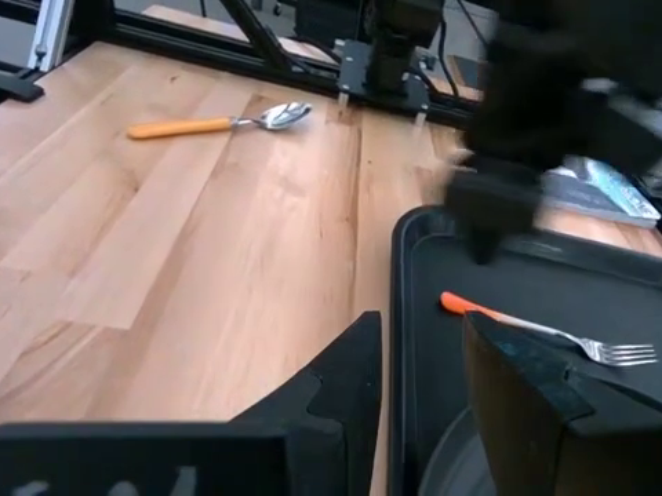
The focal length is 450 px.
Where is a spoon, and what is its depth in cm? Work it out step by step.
Position in the image: (280, 116)
Opposite edges: (132, 138), (308, 113)
Apparent size = sqrt((308 - 132)^2 + (138 - 113)^2) = 178 px
Physical size ≈ 18.7 cm
Depth = focal length * physical size / apparent size = 450 * 18.7 / 178 = 47.3 cm
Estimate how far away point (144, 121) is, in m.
0.438
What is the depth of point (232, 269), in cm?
32.9
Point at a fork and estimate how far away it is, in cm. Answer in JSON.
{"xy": [617, 356], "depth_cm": 36.9}
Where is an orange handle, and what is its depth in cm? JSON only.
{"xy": [170, 128], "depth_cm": 43.1}
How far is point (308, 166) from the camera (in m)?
0.458
